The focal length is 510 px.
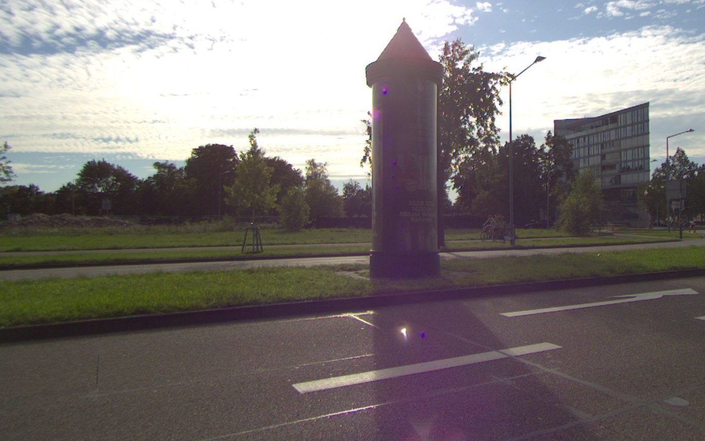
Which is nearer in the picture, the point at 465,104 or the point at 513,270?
the point at 513,270

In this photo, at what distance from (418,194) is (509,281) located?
2498mm

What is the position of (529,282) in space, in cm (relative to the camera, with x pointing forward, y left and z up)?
(943, -339, -115)

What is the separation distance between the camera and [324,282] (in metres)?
8.65

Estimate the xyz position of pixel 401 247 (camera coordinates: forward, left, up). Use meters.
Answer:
(10.27, -1.01, -0.52)

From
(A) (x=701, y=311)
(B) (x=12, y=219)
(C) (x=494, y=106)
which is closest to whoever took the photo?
(A) (x=701, y=311)

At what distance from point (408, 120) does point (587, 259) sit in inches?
239

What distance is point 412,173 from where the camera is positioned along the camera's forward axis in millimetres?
10295

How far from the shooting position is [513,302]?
7.94 metres

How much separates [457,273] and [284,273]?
10.9 feet

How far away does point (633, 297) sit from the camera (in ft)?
27.3

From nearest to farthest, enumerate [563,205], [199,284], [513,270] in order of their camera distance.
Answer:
[199,284], [513,270], [563,205]

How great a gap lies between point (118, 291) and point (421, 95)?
21.4ft

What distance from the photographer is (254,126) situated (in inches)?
896

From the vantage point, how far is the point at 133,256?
1970cm

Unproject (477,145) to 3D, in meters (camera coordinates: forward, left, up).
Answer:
(28.35, -7.18, 4.13)

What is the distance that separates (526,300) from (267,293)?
4.15 meters

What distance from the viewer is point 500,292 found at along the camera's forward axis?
8.82m

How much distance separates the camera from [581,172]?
50847 millimetres

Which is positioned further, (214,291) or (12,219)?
(12,219)

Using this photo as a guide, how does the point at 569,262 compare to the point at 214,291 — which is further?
the point at 569,262

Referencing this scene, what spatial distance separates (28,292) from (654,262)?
1263 centimetres

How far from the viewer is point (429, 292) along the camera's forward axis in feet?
27.6
